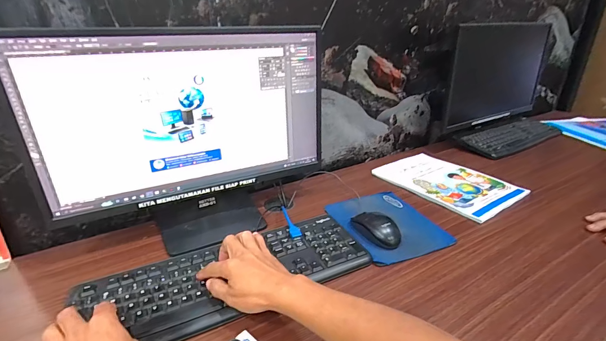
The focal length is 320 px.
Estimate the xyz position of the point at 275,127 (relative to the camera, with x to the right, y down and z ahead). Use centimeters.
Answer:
(-5.6, -8.5, 63.1)

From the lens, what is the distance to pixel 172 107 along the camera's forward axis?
1.730ft

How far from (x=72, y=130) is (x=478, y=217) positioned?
733 millimetres

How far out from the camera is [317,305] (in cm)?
34.0

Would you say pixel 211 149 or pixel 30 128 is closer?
pixel 30 128

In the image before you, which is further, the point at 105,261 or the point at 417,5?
the point at 417,5

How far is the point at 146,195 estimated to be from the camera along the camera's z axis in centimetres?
55.2

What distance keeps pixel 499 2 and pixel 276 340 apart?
1.237 metres

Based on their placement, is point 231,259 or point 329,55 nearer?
point 231,259

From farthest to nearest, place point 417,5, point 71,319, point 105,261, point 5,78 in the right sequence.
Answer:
point 417,5
point 105,261
point 5,78
point 71,319

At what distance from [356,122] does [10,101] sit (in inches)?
28.57

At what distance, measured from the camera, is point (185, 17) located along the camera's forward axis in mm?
592

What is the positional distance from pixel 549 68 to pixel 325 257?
1588mm

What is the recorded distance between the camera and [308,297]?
0.350 metres

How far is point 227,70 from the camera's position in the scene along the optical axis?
1.799ft

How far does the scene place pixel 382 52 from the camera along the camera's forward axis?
2.812ft

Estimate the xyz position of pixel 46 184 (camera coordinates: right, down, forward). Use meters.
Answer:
(-0.390, 0.022, 0.479)

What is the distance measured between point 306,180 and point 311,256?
0.261 m

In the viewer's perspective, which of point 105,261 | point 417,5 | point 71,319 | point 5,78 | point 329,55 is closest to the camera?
point 71,319

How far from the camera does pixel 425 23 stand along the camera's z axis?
907 mm

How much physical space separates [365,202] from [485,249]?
0.241m

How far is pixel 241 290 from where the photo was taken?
38.6 cm

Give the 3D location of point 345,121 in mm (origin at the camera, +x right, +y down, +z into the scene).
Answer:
(118, -135, 874)
